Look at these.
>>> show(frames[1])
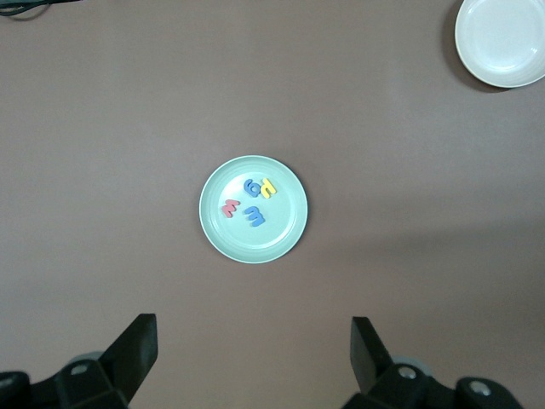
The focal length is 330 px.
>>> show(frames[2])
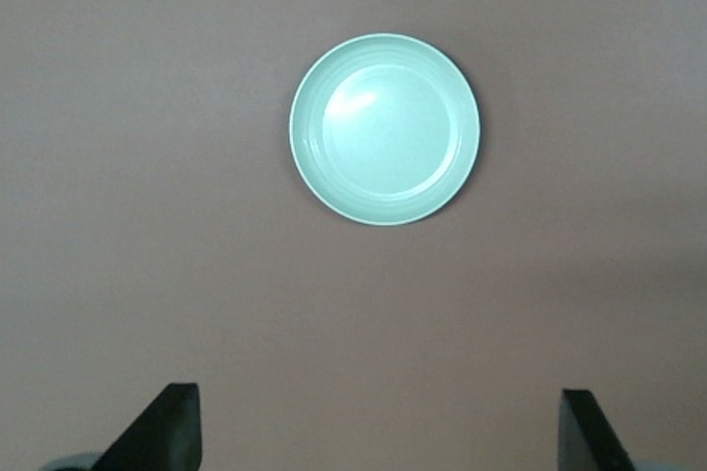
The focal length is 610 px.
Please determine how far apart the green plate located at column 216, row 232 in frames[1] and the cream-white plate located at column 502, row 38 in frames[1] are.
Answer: 62.1 centimetres
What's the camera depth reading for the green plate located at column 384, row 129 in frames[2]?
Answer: 65.8 centimetres
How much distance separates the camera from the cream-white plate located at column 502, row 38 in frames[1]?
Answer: 58.1 centimetres
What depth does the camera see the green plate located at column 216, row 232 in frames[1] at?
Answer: 62.6 centimetres
